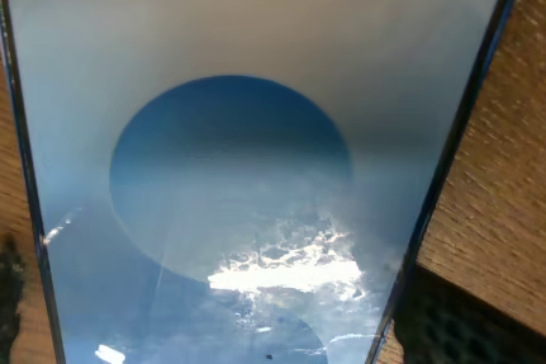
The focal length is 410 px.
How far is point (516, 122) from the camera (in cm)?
8.0
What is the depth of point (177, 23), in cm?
6.4
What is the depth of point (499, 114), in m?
0.08
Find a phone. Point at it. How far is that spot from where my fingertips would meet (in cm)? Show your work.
Where the fingertips would meet: pixel (209, 282), depth ≈ 9.5 cm
Phone: pixel (247, 46), depth ≈ 6.5 cm
Ahead = object depth − fingertip depth = 6.5 − 9.5 = -3.0 cm
Right of the fingertips ≈ 0.6 cm
Down from the fingertips ≈ -4.8 cm
Distance = √(ahead² + right² + down²) = √((-3.0)² + 0.6² + (-4.8)²) = 5.7 cm
